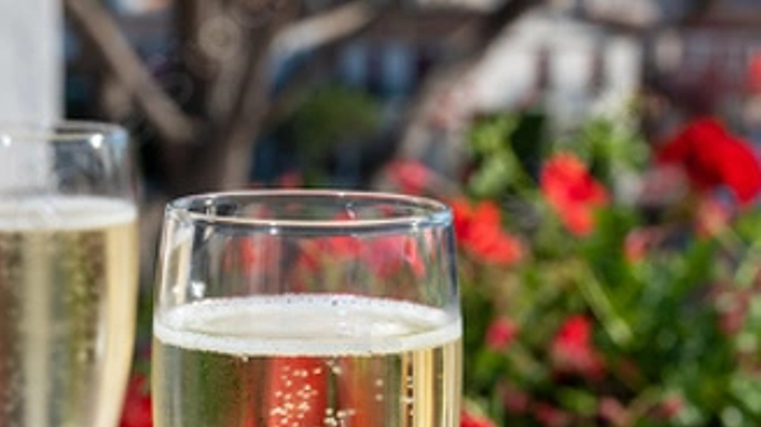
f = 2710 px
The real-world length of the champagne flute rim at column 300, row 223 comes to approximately 5.9 cm.
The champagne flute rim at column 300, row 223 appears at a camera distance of 54.1 cm.
